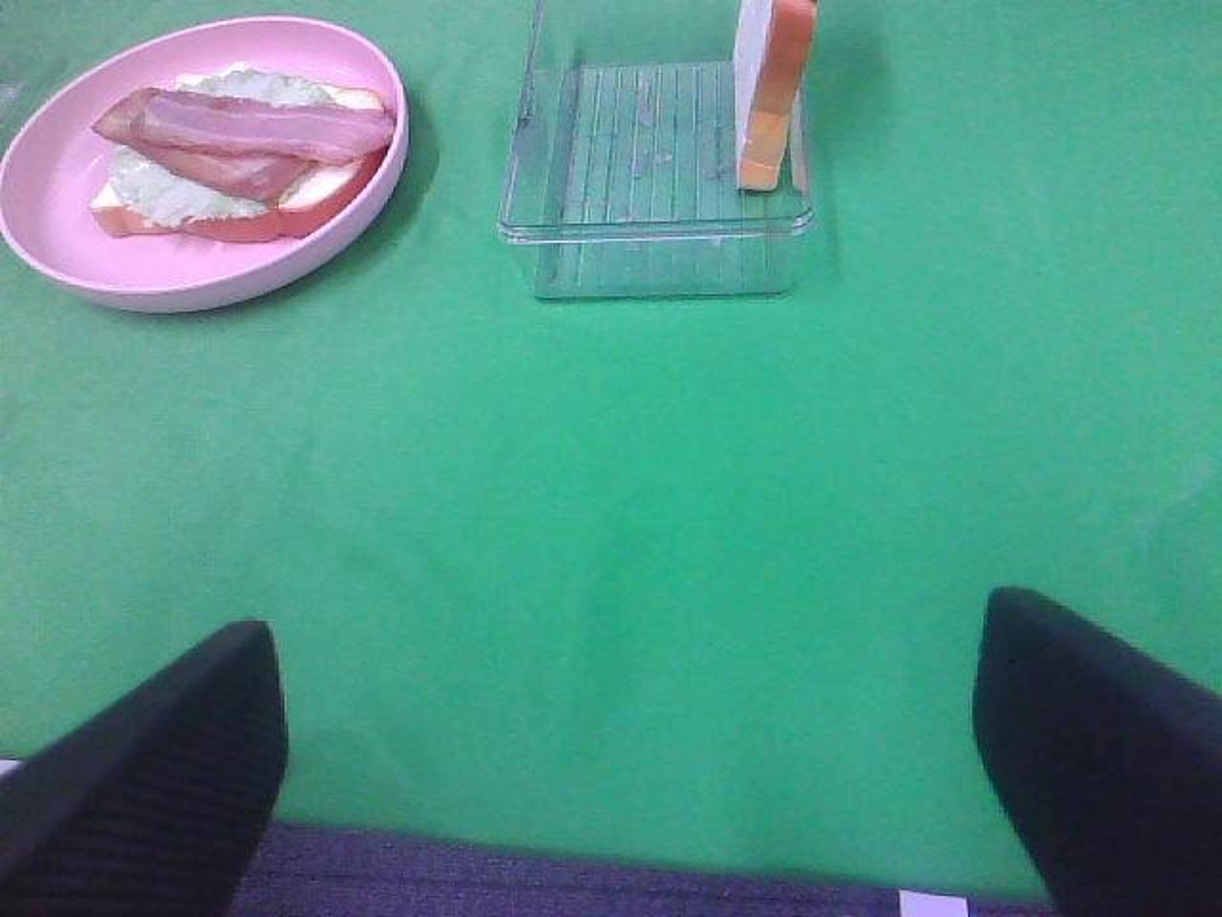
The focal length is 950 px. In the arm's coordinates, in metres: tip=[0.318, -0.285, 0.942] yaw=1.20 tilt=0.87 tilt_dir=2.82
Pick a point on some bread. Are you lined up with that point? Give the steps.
Bread: pixel (774, 37)
Going straight down, the gripper lands at: (628, 842)
Error right in the picture ≈ 0.063 m
Error up in the picture ≈ 0.295 m
Picture right, in the arm's axes = (cos(yaw), sin(yaw)) = (cos(1.20), sin(1.20)) = (0.362, 0.932)
Picture up, in the arm's axes = (-sin(yaw), cos(yaw)) = (-0.932, 0.362)
Move = error right · picture right + error up · picture up = 0.063 · (0.362, 0.932) + 0.295 · (-0.932, 0.362) = (-0.252, 0.166) m
New position = tip + move = (0.318, -0.285) + (-0.252, 0.166) = (0.066, -0.119) m
Distance to move = √((-0.252)² + 0.166²) = 0.302 m
Lined up (within 0.02 m)? 0.302 ≥ 0.02, so no
